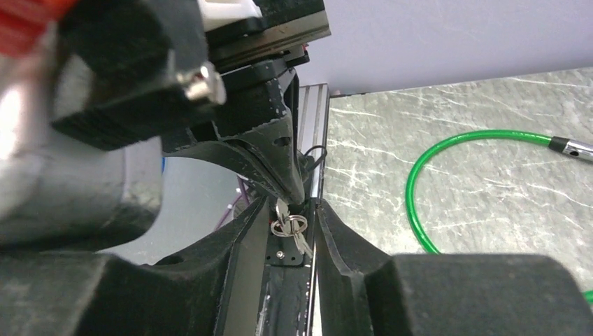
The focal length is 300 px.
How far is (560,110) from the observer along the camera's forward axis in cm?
48.9

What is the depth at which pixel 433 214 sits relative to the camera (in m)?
0.448

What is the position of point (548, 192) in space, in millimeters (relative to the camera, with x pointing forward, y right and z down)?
(423, 347, 37)

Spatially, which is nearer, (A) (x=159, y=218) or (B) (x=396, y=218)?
(B) (x=396, y=218)

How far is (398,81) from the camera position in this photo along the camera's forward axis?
24.72 inches

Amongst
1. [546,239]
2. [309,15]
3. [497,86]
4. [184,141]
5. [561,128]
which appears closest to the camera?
[309,15]

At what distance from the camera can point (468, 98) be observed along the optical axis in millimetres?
551

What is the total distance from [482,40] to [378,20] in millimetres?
190

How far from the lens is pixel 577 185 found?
0.418 m

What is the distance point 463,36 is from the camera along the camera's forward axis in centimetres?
53.5

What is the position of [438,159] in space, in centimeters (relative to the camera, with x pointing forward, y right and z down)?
(49.7, 22.4, -1.1)

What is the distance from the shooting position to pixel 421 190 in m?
0.474

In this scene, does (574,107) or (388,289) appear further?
(574,107)

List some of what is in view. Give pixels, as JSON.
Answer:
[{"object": "key", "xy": [282, 211]}]

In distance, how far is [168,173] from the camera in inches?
25.09

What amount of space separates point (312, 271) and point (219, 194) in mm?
233

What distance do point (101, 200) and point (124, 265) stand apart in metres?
0.015

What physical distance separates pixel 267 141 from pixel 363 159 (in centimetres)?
42.9
